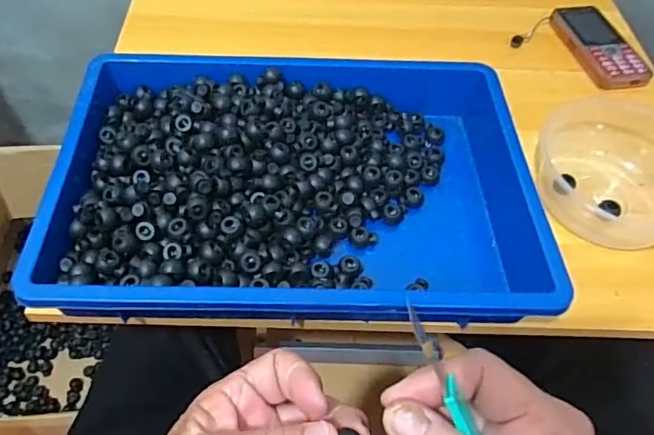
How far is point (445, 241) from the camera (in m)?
0.414
